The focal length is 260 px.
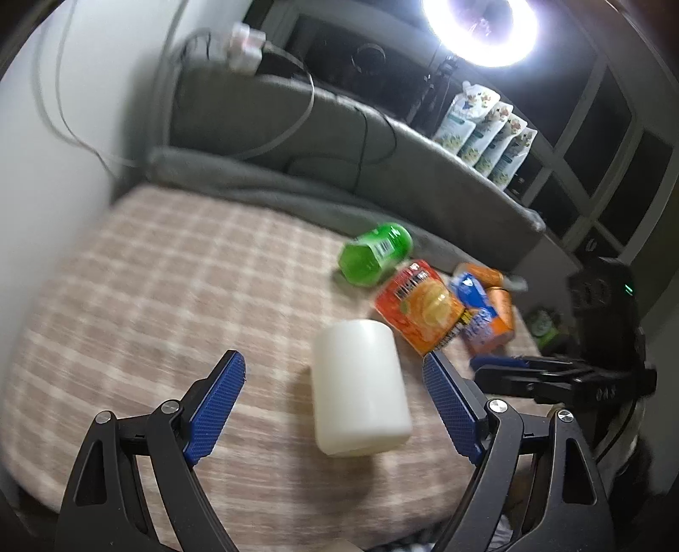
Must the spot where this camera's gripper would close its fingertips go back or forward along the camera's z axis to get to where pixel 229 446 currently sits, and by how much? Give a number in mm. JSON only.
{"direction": "forward", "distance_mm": 23}

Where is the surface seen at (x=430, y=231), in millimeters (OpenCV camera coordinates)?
(189, -102, 488)

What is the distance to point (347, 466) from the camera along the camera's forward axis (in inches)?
6.92

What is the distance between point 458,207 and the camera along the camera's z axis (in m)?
0.454

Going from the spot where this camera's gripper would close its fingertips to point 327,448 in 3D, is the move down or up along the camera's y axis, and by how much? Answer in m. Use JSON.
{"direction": "down", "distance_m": 0.077}

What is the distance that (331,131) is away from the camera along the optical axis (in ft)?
1.173

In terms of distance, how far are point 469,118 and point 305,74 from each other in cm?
40.6

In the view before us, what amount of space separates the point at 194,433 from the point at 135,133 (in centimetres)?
47.0

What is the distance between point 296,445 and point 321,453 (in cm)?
2.2

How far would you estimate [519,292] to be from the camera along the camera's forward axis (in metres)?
0.522

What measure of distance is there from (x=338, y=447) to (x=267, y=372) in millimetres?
93

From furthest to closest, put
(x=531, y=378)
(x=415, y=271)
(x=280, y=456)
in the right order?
(x=415, y=271) → (x=280, y=456) → (x=531, y=378)

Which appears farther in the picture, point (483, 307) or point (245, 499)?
point (483, 307)

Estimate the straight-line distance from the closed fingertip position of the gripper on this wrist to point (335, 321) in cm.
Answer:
16.2

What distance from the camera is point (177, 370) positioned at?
0.175 meters

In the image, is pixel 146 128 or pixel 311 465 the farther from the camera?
pixel 146 128

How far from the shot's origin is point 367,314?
1.048 feet

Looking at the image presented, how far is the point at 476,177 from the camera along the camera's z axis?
41.5 cm

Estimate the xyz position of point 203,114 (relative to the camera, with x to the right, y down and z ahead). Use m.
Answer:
(-0.209, -0.267, 0.315)

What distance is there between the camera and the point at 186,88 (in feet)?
0.905

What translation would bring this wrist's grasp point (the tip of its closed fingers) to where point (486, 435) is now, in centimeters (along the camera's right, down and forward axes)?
(4.8, 1.3, -6.9)

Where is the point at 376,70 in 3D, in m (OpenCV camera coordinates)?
(0.178, -0.910, 0.837)

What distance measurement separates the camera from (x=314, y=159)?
1.273 ft

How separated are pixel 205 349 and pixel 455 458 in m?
0.273

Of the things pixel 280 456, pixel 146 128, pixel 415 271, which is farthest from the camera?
pixel 146 128

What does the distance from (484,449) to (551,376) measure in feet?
0.353
